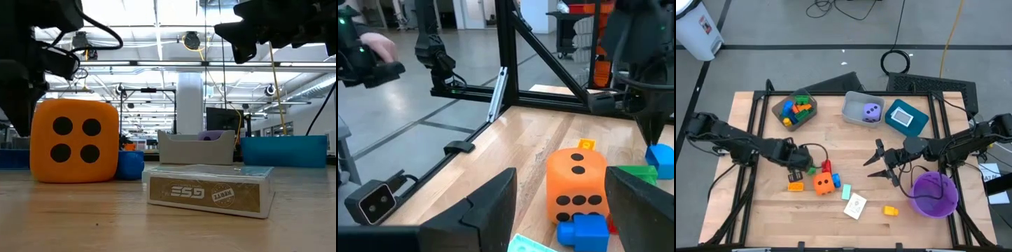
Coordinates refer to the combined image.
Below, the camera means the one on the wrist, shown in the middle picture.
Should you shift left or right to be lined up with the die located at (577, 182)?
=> My answer: right.
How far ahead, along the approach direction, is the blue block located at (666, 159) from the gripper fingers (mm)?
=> About 248 millimeters along the axis.
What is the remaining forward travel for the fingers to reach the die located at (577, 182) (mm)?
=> Still 148 millimeters.
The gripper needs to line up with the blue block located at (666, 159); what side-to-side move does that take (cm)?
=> Just about 20 centimeters to the right.
